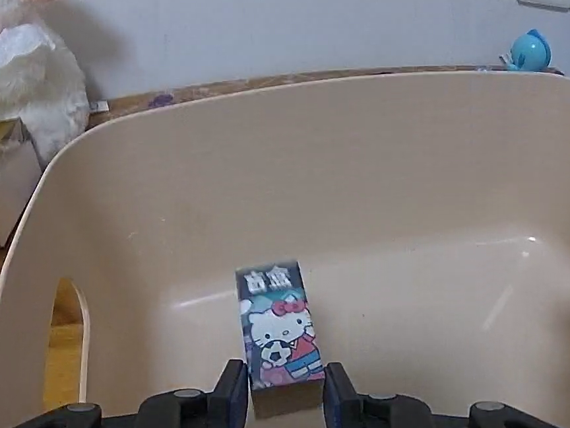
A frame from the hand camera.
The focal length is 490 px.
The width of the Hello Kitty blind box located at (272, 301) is 2 centimeters.
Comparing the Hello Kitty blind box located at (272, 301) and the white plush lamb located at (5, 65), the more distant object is the white plush lamb.
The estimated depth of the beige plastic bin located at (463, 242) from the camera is 30 centimeters.
